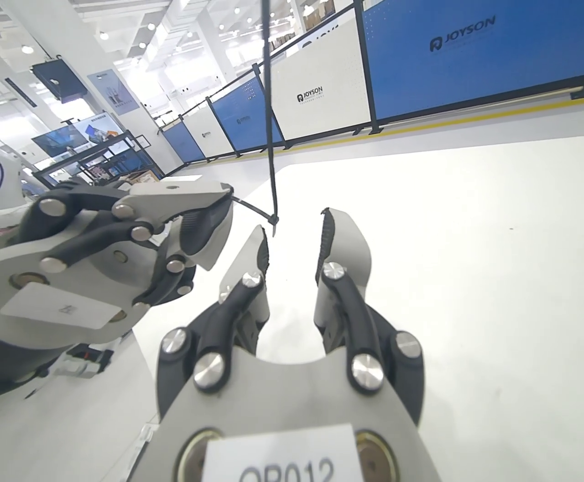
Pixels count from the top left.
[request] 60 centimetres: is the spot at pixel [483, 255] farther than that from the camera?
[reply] No
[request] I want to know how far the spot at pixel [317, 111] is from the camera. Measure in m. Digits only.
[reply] 2.124
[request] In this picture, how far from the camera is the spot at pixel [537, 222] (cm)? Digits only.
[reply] 23.2
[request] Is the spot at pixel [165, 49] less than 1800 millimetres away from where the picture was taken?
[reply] No
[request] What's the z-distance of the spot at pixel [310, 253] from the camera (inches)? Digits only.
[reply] 13.1
